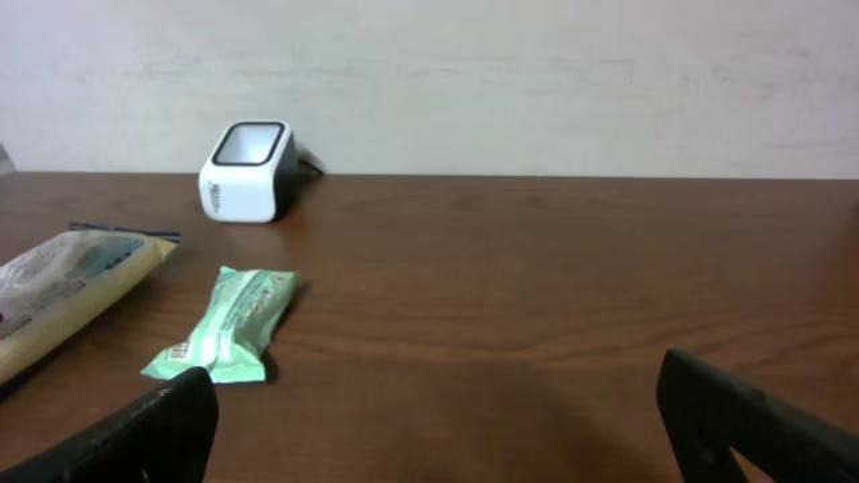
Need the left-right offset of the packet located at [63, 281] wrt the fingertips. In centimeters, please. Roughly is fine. Left by 29 centimeters
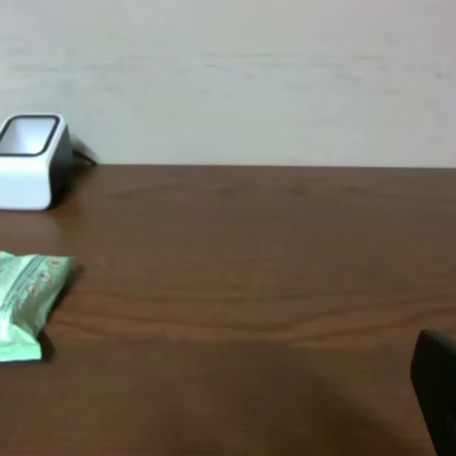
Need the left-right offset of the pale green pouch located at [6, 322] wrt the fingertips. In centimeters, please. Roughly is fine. Left by 13 centimeters
